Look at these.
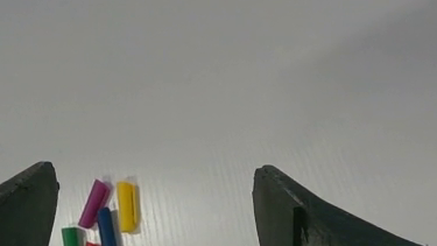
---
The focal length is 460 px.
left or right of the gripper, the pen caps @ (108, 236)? left
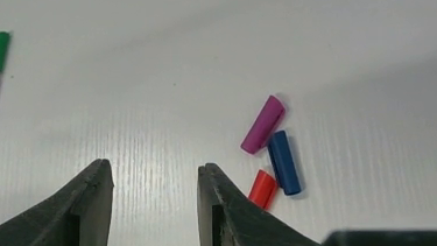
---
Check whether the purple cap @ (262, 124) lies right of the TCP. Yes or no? yes
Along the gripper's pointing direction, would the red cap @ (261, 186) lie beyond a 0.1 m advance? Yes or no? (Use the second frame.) no
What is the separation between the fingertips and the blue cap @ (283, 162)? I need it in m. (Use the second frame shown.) 0.166 m
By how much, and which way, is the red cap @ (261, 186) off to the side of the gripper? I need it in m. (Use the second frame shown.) 0.061 m right
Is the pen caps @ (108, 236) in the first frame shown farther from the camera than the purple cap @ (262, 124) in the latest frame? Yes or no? yes
